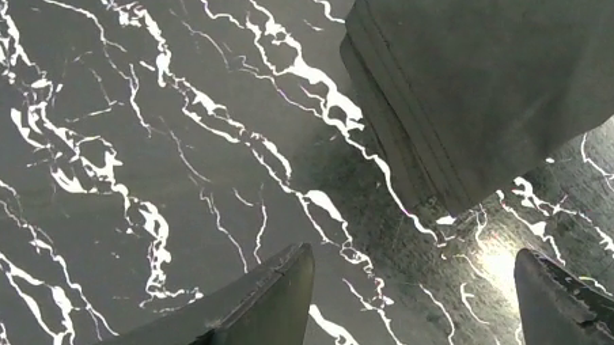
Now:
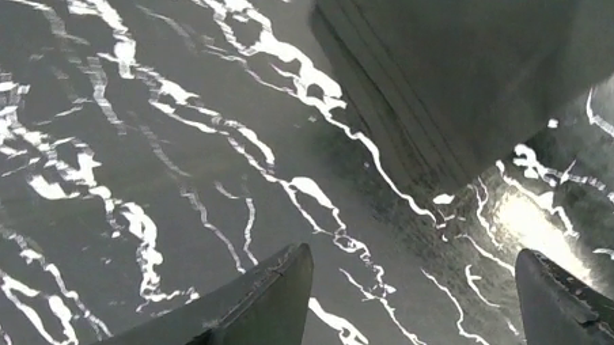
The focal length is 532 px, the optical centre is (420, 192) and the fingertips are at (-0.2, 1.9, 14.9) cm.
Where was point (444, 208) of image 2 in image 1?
[446, 229]
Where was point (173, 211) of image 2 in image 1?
[189, 213]
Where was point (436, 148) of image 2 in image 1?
[444, 173]
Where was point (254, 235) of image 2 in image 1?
[264, 241]
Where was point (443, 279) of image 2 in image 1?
[439, 294]
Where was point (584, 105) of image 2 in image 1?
[579, 146]
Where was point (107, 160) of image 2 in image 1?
[129, 161]
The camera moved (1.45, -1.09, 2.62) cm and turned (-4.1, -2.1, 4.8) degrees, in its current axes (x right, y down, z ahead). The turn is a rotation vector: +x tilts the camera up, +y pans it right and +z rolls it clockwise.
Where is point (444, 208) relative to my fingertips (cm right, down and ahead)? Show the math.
Same point in image 1: (446, 229)
Lens distortion: small
Corrected for the turn = (446, 229) rotated by (4.1, 2.1, -4.8) degrees = (467, 188)
Shift in x = 467 − 444 = 23 px
Pixels from centre = 467 − 420 = 47 px
Depth = (focal length × move right − pixels from centre × move ahead) ÷ shift = (532 × 1.45 − 47 × 2.62) ÷ 23 = (771.4 − 123.14) ÷ 23 = 648.26 ÷ 23 = 28.2 cm
Right of the camera = (x − centre x) × depth ÷ focal length = (444 − 420) × 28.2 ÷ 532 = 1.3 cm
Down from the camera = (y − centre y) × depth ÷ focal length = (208 − 192) × 28.2 ÷ 532 = 0.8 cm
From the fingertips = (right, down, depth) − fingertips = (1.3, 0.8, 28.2) − (-0.2, 1.9, 14.9) = (1.5, -1.1, 13.3) cm
Between the fingers? no
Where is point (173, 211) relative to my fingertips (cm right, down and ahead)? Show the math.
Same point in image 1: (189, 213)
Lens distortion: small
Corrected for the turn = (189, 213) rotated by (4.1, 2.1, -4.8) degrees = (213, 193)
Shift in x = 213 − 173 = 40 px
Pixels from centre = 213 − 420 = -207 px
Depth = (focal length × move right − pixels from centre × move ahead) ÷ shift = (532 × 1.45 − (-207) × 2.62) ÷ 40 = (771.4 − (-542.34)) ÷ 40 = 1313.74 ÷ 40 = 32.8 cm
Right of the camera ≈ -15.4 cm
Down from the camera ≈ 1.2 cm
From the fingertips = (right, down, depth) − fingertips = (-15.4, 1.2, 32.8) − (-0.2, 1.9, 14.9) = (-15.2, -0.7, 17.9) cm
Between the fingers? no
